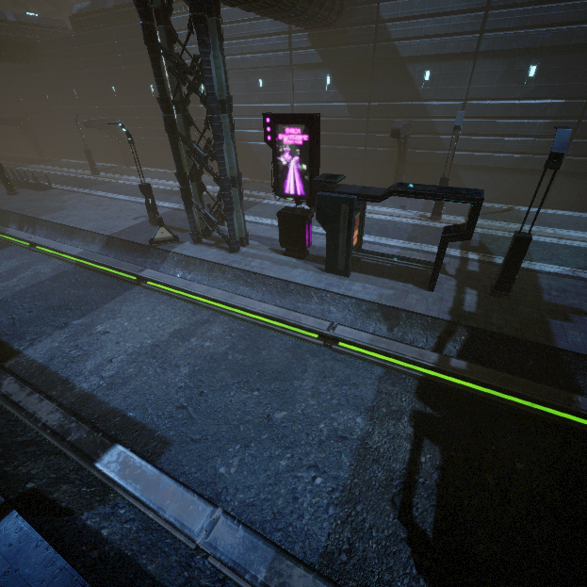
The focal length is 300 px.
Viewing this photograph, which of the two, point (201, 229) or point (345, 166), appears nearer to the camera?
point (201, 229)

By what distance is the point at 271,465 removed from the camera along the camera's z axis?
7656 mm

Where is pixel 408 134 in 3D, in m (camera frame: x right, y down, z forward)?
(7.61, -10.54, 19.88)

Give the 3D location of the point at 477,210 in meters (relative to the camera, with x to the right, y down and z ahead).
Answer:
(6.02, -2.72, 9.82)

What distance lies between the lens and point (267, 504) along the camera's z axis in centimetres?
695

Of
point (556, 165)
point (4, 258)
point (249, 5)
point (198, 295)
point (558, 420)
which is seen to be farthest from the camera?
point (4, 258)

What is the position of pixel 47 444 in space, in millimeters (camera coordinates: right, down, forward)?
(-6703, 4109, 8278)

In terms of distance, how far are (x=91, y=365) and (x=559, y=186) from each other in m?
26.5

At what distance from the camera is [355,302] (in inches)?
466

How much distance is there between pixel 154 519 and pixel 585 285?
16.6 m

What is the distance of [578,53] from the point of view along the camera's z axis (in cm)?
1551

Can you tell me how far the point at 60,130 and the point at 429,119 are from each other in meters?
42.8

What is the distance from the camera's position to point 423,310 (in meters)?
11.0

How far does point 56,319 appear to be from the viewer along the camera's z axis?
13011 millimetres

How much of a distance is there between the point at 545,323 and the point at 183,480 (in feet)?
39.7

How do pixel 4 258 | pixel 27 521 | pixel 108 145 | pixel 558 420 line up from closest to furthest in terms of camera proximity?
pixel 27 521, pixel 558 420, pixel 4 258, pixel 108 145

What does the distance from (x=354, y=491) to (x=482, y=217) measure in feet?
58.7

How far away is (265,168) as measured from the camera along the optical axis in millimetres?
27347

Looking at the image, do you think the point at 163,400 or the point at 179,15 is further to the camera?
the point at 179,15

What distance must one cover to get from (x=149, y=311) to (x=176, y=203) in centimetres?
1213

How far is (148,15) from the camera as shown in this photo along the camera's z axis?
1128 centimetres

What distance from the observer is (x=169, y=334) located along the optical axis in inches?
471

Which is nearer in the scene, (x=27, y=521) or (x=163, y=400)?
(x=27, y=521)
